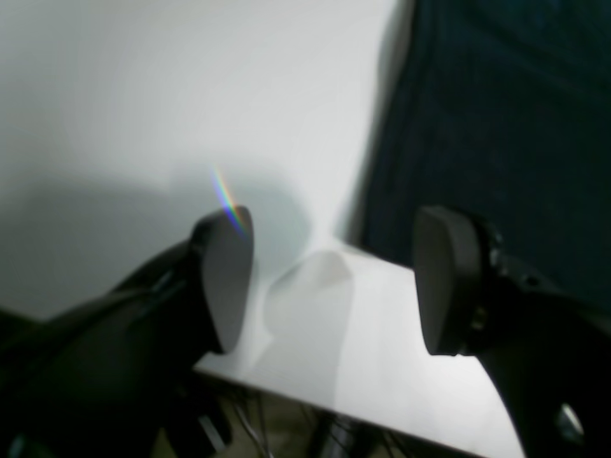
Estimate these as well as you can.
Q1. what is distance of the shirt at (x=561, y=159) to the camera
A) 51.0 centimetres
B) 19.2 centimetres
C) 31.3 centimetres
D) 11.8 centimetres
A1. B

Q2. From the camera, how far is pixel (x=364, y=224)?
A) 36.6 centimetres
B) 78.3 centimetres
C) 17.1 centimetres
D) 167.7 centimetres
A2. C

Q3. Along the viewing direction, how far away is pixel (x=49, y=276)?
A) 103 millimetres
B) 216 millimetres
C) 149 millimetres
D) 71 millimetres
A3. C

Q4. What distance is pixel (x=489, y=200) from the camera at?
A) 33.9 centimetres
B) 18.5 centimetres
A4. B

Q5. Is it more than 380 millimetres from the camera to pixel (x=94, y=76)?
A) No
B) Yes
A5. A

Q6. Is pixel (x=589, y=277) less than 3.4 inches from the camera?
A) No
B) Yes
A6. A

